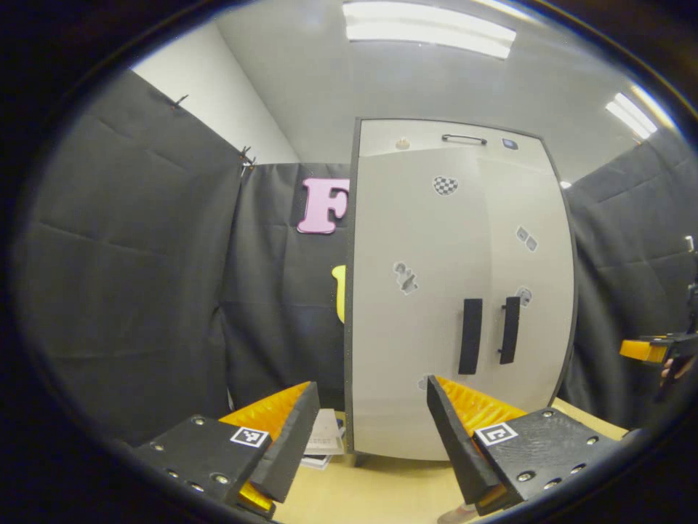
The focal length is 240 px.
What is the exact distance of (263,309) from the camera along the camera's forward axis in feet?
3.21

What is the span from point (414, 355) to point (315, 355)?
0.64 metres

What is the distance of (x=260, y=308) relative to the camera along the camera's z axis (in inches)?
38.43

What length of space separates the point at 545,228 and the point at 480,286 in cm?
24.3

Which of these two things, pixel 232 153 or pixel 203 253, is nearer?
pixel 203 253

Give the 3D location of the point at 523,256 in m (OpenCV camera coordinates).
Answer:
(0.377, -0.015, 0.401)

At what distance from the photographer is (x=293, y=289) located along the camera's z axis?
1.03m

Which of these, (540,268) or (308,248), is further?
(308,248)

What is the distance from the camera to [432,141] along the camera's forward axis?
49.5 cm

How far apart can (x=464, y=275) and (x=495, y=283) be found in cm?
7.5

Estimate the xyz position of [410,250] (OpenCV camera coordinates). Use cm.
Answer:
(12.3, -2.6, 45.6)

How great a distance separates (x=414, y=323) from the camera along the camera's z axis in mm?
433

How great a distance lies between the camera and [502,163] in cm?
44.4

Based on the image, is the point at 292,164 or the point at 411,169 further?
the point at 292,164

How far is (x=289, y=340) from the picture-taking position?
955 millimetres

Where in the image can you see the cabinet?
(460, 291)

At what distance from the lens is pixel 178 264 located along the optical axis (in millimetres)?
767

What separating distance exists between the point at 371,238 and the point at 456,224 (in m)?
0.18

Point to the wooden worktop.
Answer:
[365, 494]
